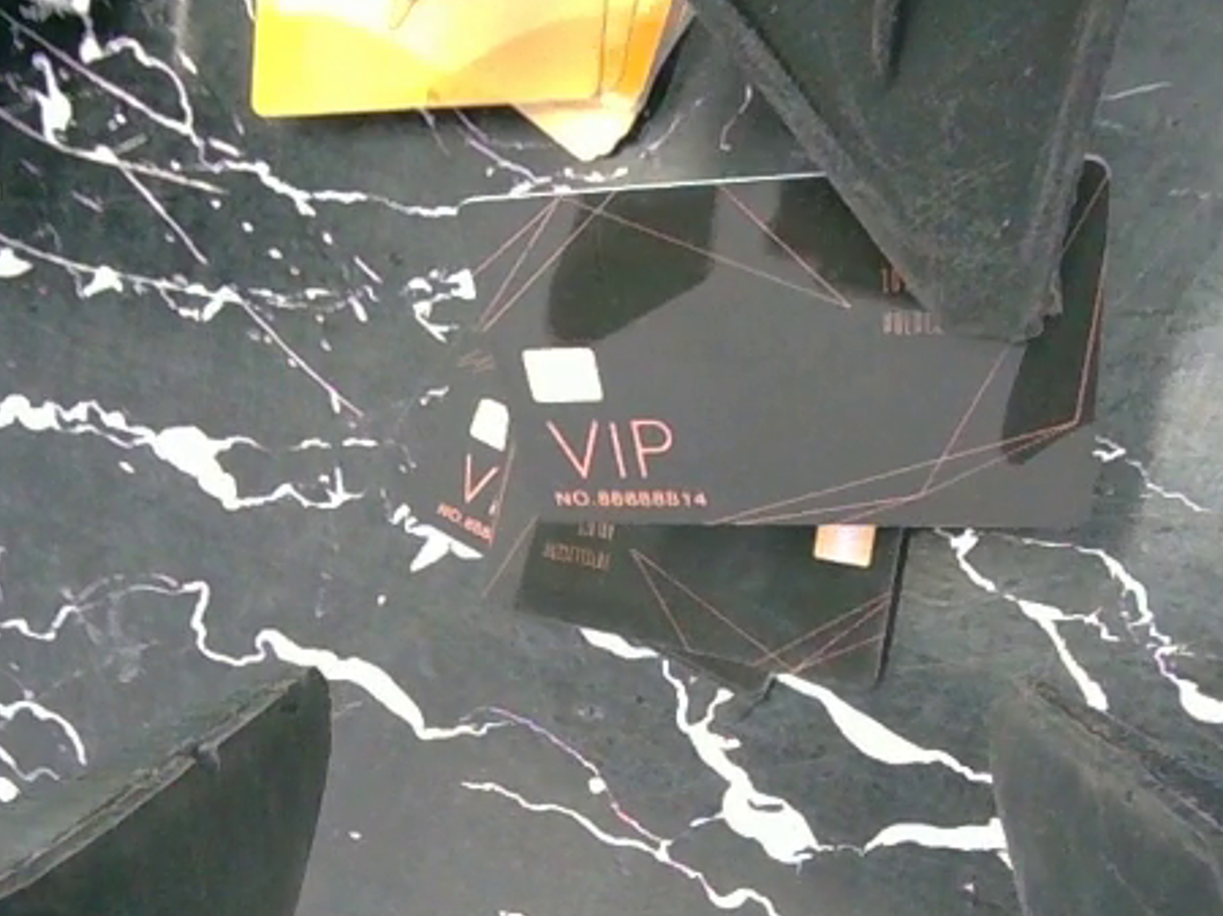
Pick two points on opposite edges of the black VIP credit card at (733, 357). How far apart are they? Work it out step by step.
Physical span ≈ 12.3 cm
Edges: (494, 367), (1097, 343)
Span in pixels = √((1097 − 494)² + (367 − 343)²) = 603 px
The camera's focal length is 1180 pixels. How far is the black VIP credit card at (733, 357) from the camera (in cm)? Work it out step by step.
Distance = focal length × physical span ÷ span in pixels = 1180 × 12.3 ÷ 603 = 24.1 cm
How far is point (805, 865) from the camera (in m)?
0.236
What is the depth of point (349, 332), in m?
0.269
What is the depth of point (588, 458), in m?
0.247
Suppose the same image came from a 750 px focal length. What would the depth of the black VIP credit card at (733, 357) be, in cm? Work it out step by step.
Distance = focal length × physical span ÷ span in pixels = 750 × 12.3 ÷ 603 = 15.3 cm
